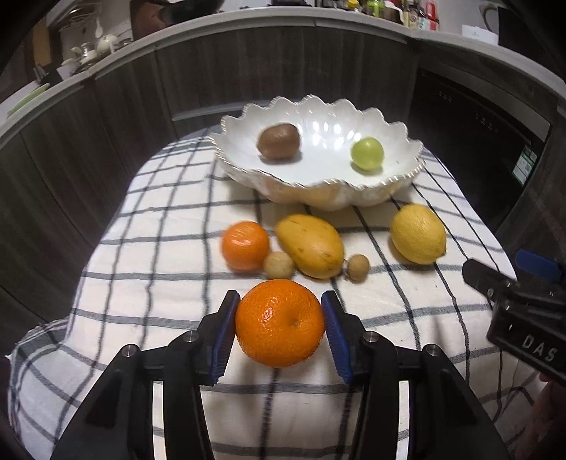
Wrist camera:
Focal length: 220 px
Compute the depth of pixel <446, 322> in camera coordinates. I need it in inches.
Approximately 5.9 in.
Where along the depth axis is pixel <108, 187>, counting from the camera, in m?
Approximately 0.788 m.
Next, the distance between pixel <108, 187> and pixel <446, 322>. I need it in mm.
The distance is about 1227 mm.
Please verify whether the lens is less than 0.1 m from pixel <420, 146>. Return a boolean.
False
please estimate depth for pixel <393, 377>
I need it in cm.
That's 5.1 cm.
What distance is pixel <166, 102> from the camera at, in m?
Around 0.659 m.
